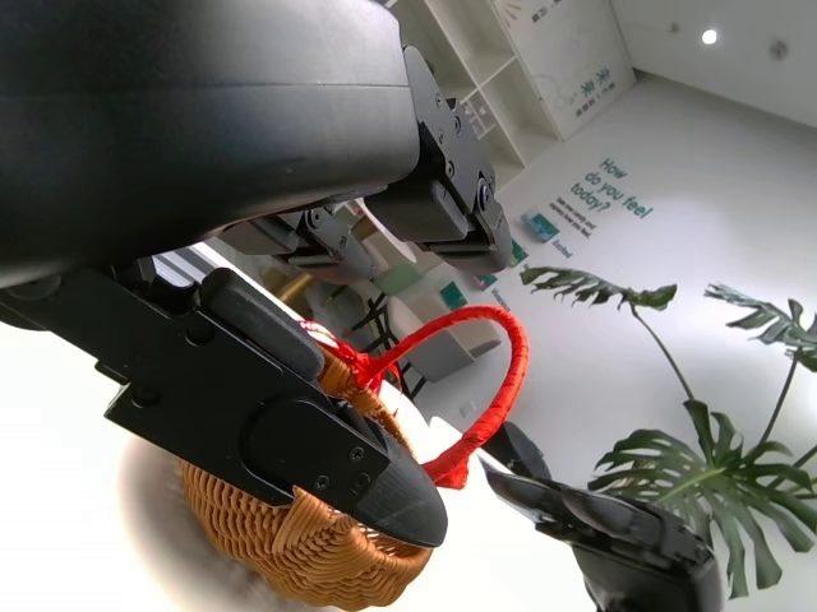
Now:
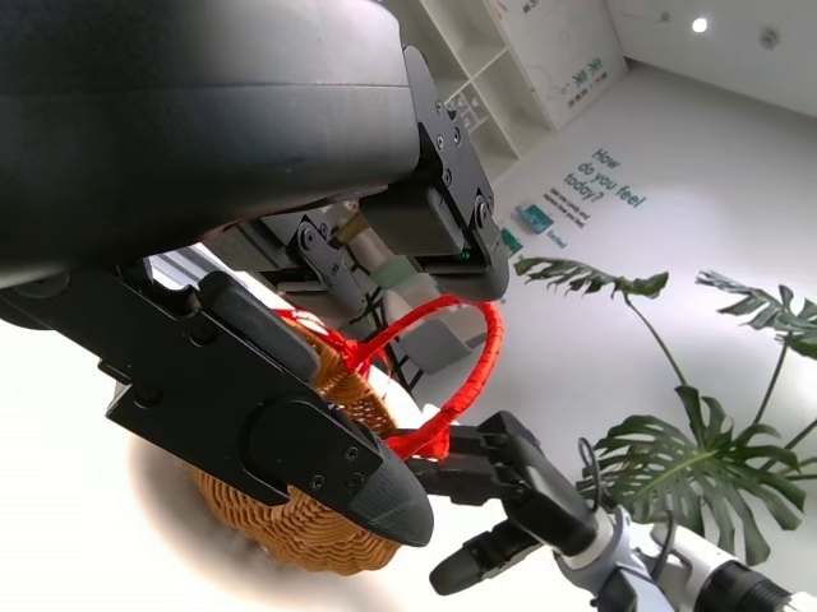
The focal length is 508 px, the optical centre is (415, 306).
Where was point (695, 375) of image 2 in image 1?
[702, 389]
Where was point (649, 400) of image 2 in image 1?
[655, 415]
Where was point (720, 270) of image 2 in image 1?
[730, 284]
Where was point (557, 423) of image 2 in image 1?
[561, 435]
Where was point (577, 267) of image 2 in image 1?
[584, 277]
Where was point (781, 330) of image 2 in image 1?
[791, 345]
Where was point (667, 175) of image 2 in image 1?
[674, 186]
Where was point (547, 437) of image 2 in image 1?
[549, 448]
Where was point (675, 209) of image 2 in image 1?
[683, 221]
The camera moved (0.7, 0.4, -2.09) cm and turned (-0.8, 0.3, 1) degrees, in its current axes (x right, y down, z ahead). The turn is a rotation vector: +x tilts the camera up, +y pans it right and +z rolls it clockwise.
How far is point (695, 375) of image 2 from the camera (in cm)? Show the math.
Same point in image 1: (702, 389)
Lens distortion: small
With the camera's turn undone = (702, 389) rotated by (0.8, -0.3, -1) degrees = (699, 377)
Disparity in x = 699 − 695 = 4 px, too small to triangulate
Depth by eye ≈ 239.1 cm
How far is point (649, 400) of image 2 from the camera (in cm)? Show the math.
Same point in image 1: (655, 415)
Lens distortion: small
With the camera's turn undone = (655, 415) rotated by (0.8, -0.3, -1) degrees = (653, 403)
Disparity in x = 653 − 649 = 4 px, too small to triangulate
Depth by eye ≈ 247.5 cm
